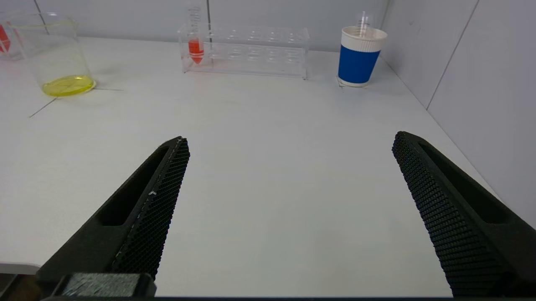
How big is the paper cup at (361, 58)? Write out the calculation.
True size ≈ 8.8 cm
Endpoints: (359, 86), (364, 36)
Apparent size = √((364 - 359)² + (86 - 36)²) = 50 px
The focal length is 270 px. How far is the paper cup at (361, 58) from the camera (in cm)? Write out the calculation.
Depth = focal length · true size / apparent size = 270 · 8.8 / 50 = 47.5 cm
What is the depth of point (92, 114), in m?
0.389
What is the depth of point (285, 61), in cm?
51.9
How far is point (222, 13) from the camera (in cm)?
62.7
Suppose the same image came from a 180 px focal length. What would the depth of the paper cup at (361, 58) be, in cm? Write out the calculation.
Depth = focal length · true size / apparent size = 180 · 8.8 / 50 = 31.7 cm
